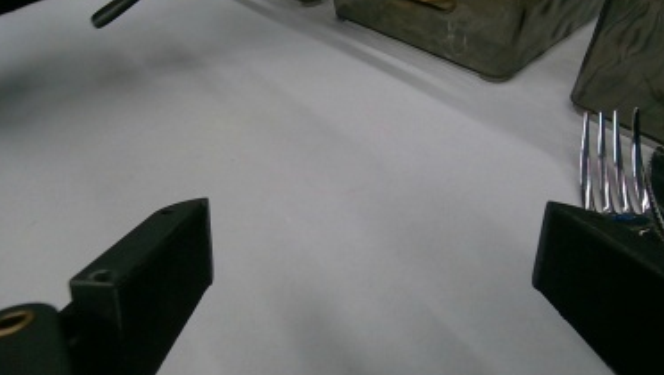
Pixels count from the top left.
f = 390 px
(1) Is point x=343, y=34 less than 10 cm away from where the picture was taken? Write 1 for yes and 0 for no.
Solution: 0
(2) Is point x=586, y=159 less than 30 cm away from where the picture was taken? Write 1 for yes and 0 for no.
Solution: 1
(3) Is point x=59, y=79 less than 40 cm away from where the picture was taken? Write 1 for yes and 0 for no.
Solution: 1
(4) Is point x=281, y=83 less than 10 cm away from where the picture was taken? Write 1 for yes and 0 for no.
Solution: 0
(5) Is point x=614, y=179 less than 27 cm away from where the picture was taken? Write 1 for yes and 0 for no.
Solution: 1
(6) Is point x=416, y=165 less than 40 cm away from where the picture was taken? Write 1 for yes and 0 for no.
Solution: 1
